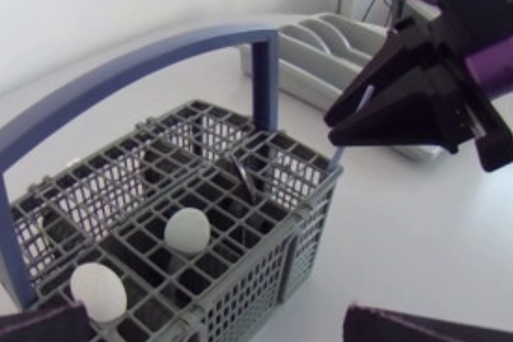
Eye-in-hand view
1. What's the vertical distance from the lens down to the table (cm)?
29.8 centimetres
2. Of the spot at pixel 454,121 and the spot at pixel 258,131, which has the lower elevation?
The spot at pixel 258,131
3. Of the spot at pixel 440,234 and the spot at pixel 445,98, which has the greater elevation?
The spot at pixel 445,98
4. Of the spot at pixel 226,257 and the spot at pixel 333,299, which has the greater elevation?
The spot at pixel 226,257
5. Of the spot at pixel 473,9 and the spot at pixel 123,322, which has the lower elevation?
The spot at pixel 123,322
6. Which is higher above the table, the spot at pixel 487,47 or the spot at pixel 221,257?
The spot at pixel 487,47
